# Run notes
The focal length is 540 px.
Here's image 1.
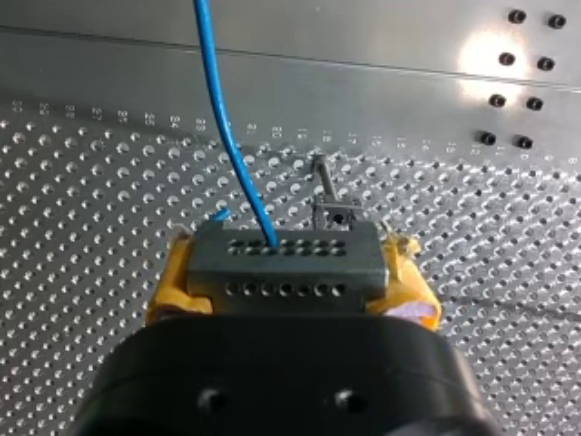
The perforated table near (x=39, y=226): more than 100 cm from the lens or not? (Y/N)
N.
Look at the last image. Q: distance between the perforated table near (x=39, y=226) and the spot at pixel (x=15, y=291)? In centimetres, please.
7.1 cm.
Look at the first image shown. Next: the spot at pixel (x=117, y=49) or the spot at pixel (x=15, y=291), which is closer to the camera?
The spot at pixel (x=117, y=49).
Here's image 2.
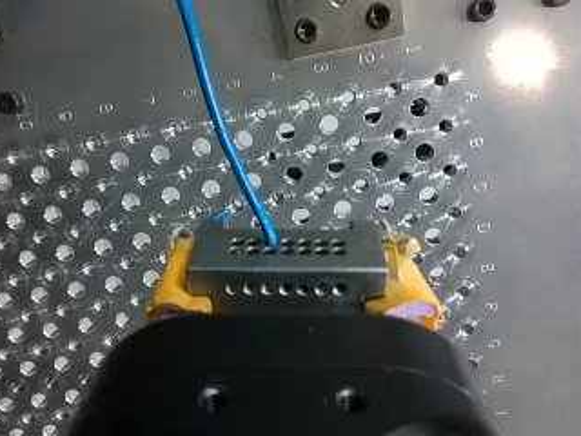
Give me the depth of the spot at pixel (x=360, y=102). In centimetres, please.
25.9 cm.
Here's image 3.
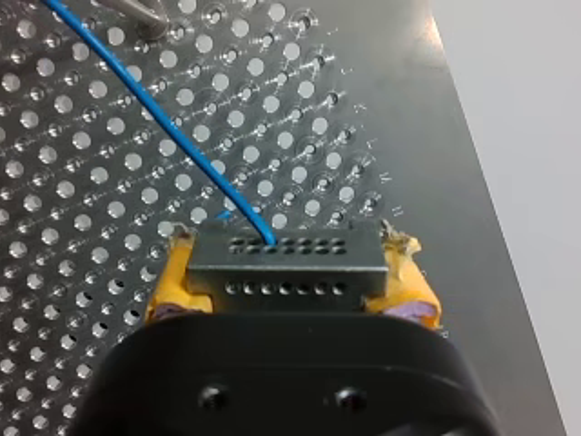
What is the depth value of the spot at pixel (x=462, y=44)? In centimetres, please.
33.4 cm.
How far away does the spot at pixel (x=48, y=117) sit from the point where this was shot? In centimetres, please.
31.8 cm.
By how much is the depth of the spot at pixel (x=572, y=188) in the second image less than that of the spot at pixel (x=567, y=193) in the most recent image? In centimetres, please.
9.1 cm.
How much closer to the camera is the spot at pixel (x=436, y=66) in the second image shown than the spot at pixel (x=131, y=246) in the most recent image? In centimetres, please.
7.6 cm.
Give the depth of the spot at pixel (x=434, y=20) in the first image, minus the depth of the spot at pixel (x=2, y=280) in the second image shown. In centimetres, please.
14.7 cm.
